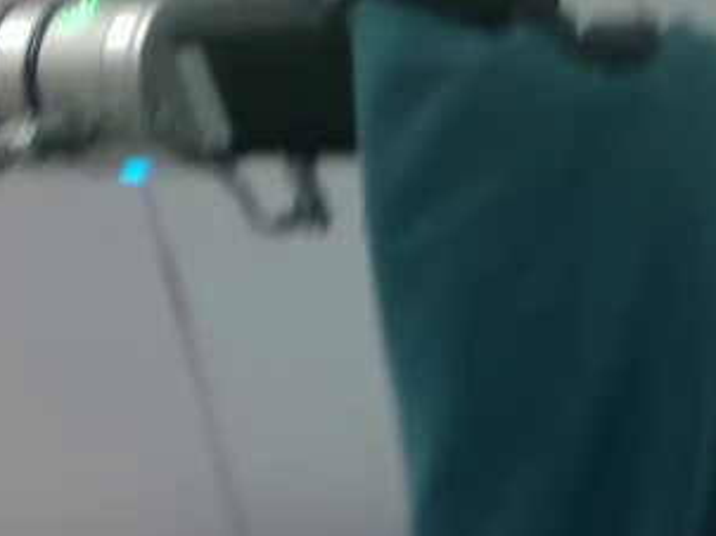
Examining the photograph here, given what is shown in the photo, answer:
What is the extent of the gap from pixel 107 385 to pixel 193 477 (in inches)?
3.05

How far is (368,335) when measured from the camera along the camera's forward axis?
955 mm

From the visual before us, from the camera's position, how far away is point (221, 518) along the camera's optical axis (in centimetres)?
91.1

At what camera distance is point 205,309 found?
36.04 inches

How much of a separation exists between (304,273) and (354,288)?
0.036m

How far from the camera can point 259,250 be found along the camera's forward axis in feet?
3.053

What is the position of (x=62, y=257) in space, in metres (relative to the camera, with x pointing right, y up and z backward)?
(-0.174, 0.007, -0.886)

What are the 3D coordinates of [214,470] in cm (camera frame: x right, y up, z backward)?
(-8.7, -12.5, -91.2)

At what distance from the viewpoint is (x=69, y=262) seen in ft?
2.911

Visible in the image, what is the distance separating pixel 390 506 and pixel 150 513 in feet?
0.507

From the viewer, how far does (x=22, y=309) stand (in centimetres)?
87.5

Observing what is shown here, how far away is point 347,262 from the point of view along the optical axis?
3.123 feet

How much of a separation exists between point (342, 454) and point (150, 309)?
0.155 meters

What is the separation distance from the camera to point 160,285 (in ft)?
2.978
